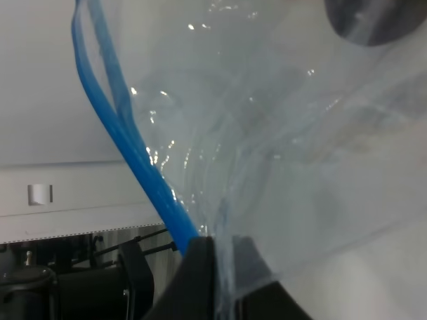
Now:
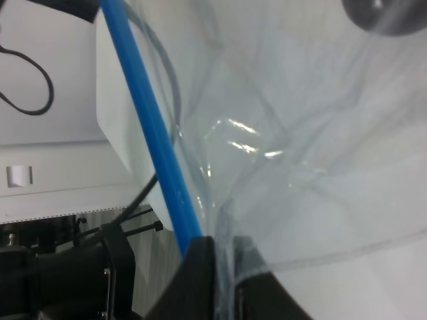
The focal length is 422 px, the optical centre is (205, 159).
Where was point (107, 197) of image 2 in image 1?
[124, 216]
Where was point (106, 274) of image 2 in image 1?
[125, 295]
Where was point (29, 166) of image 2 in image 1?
[50, 185]
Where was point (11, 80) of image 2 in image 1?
[35, 101]
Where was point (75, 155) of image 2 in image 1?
[94, 174]
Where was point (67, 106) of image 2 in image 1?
[88, 126]
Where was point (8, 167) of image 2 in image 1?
[29, 185]
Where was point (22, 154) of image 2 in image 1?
[42, 173]
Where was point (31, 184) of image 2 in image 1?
[51, 202]
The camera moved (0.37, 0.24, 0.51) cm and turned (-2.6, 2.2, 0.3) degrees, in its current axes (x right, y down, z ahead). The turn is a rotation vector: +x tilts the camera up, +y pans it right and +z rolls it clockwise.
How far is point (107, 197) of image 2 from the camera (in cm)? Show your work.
In image 1: (124, 216)
Lens distortion: small
Corrected for the turn = (124, 216) rotated by (2.6, -2.2, -0.3) degrees = (108, 197)
Parallax in x = 108 − 107 = 1 px, too small to triangulate
Depth by eye ≈ 158.9 cm
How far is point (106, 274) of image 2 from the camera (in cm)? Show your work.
In image 1: (125, 295)
Lens distortion: small
Corrected for the turn = (125, 295) rotated by (2.6, -2.2, -0.3) degrees = (110, 276)
Parallax in x = 110 − 106 = 4 px, too small to triangulate
Depth by eye ≈ 56.4 cm
